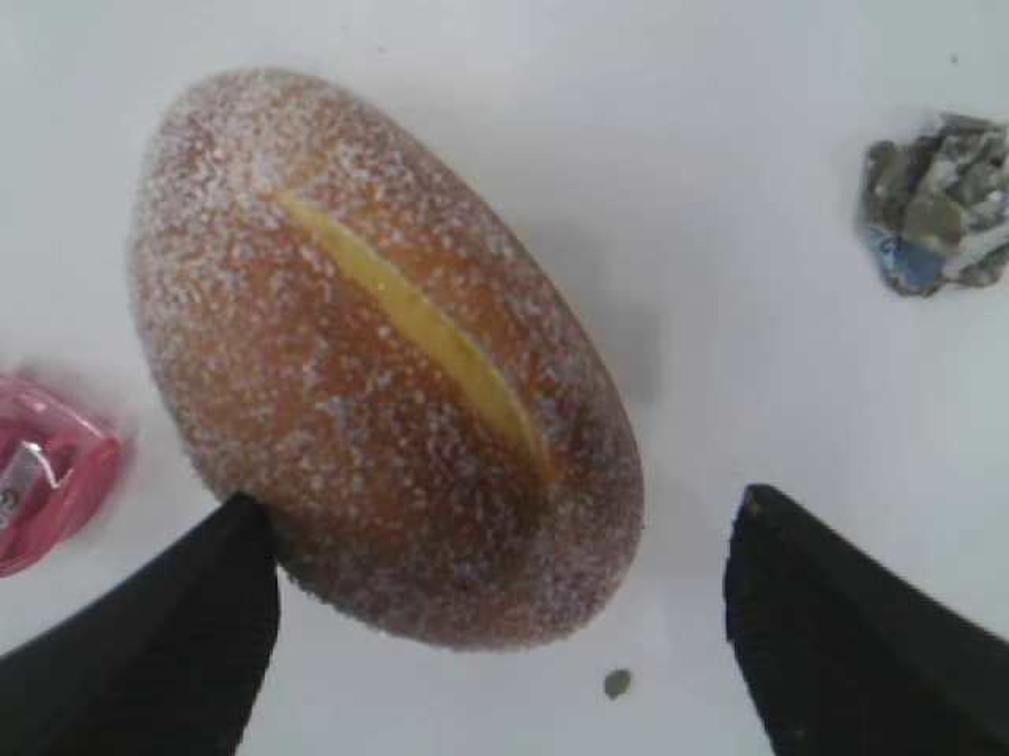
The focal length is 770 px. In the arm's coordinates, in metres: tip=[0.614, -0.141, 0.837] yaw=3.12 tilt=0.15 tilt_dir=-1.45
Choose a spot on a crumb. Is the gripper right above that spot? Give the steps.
Crumb: at (615, 682)
Going straight down, the gripper lands at: (500, 510)
Error right in the picture ≈ 0.026 m
Error up in the picture ≈ -0.066 m
Picture right, in the arm's axes = (cos(yaw), sin(yaw)) = (cos(3.12), sin(3.12)) = (-1.000, 0.022)
Picture up, in the arm's axes = (-sin(yaw), cos(yaw)) = (-0.022, -1.000)
Move = error right × picture right + error up × picture up = 0.026 × (-1.000, 0.022) + (-0.066) × (-0.022, -1.000) = (-0.025, 0.067) m
New position = tip + move = (0.614, -0.141) + (-0.025, 0.067) = (0.589, -0.074) m
Distance to move = √((-0.025)² + 0.067²) = 0.072 m
Lined up (within 0.02 m)? 0.072 ≥ 0.02, so no
